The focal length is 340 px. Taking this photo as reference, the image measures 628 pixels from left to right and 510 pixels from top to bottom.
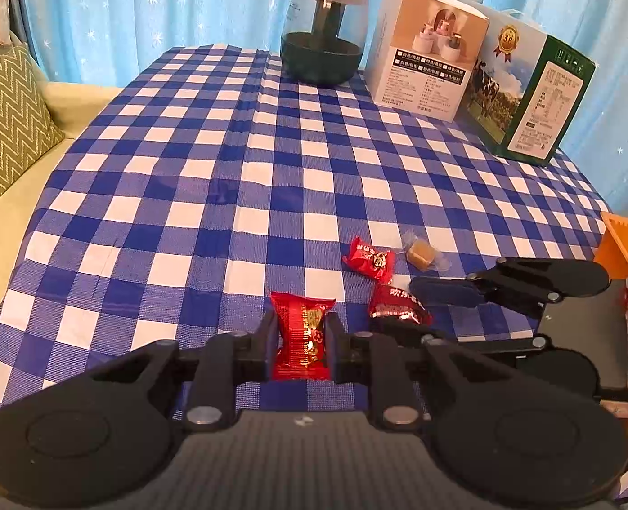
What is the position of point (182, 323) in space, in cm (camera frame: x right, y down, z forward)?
(-8.2, 4.4, 19.7)

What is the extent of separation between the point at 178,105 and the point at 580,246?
540 mm

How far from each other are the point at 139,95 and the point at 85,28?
73.0cm

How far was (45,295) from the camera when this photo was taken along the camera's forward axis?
179 mm

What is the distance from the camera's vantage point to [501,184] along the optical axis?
37.5cm

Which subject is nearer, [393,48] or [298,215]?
[298,215]

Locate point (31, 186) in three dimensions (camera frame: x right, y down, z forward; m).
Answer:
(-0.743, -0.171, 0.641)

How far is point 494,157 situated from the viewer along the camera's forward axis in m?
0.419

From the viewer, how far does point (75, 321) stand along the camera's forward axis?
0.582 ft

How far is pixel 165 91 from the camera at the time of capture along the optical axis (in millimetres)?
377

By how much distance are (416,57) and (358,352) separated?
439 mm

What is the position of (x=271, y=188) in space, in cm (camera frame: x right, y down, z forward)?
(-3.7, -5.8, 28.7)

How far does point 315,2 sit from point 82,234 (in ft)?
1.361

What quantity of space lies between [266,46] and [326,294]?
0.704 meters

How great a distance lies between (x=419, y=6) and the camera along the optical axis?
0.334 m

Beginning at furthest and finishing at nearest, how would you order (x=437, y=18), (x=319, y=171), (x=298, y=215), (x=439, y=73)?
(x=439, y=73)
(x=437, y=18)
(x=319, y=171)
(x=298, y=215)

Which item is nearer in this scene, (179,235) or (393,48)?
(179,235)

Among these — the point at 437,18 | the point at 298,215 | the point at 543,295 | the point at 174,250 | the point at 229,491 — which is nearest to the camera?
the point at 229,491

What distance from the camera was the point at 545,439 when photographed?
0.046 metres

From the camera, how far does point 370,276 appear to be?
248mm

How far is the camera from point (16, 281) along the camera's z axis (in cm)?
17.5

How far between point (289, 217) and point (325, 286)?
0.069m

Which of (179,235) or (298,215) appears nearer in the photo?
(179,235)
